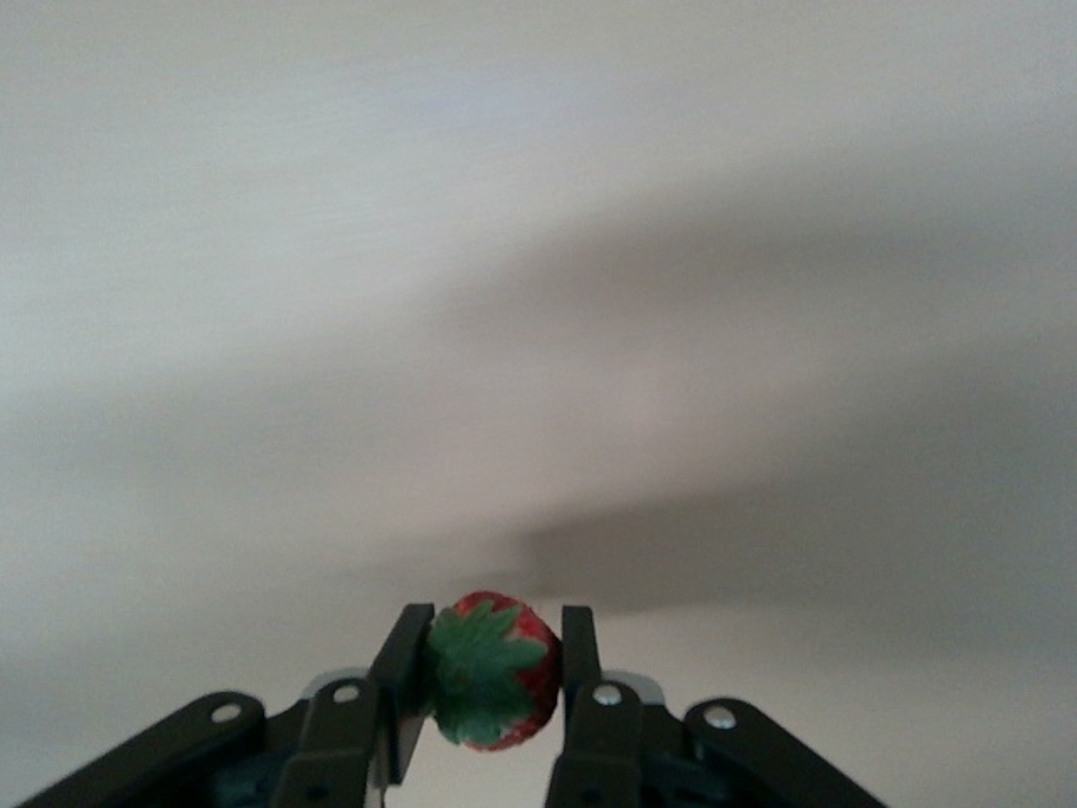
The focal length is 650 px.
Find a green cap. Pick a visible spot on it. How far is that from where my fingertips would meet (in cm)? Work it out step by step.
Where the fingertips would meet: pixel (499, 643), depth ≈ 16.4 cm
Green cap: pixel (488, 670), depth ≈ 13.4 cm
Forward = object depth - fingertip depth = 13.4 - 16.4 = -3.0 cm
Right of the fingertips ≈ 0.0 cm
Down from the fingertips ≈ -0.5 cm
Total distance = sqrt(forward^2 + right^2 + down^2) = sqrt((-3.0)^2 + 0.0^2 + (-0.5)^2) = 3.0 cm
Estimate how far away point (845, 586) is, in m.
0.184
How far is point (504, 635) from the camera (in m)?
0.137
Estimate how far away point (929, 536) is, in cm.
17.7
